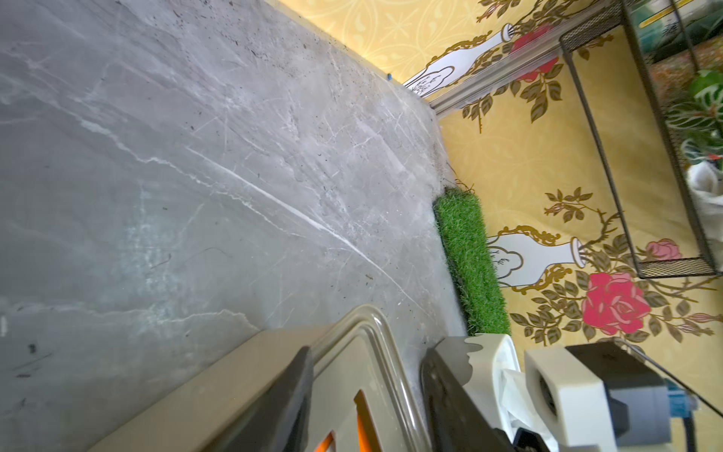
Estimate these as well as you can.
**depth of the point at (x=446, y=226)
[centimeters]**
Somewhere near 47.8 cm.

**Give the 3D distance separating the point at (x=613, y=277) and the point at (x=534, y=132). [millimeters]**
About 339 mm apart.

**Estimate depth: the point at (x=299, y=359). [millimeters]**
87 mm.

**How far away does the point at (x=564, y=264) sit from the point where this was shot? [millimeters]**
584 mm from the camera.

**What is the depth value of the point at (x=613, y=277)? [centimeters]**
Around 53.5 cm.

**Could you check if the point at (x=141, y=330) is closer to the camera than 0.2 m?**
Yes

